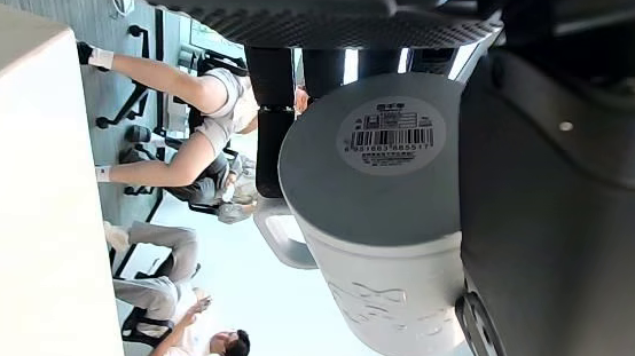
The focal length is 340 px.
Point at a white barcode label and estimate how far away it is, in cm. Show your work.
Position in the image: (393, 136)
Opposite edges: (337, 135), (444, 135)
Size in the image = 444 − 337 = 107 px
Real size ≈ 2.8 cm
Depth = focal length × real size / size in the image = 340 × 2.8 / 107 = 8.9 cm
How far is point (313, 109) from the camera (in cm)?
10.3
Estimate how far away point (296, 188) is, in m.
0.09
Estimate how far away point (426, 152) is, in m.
0.08
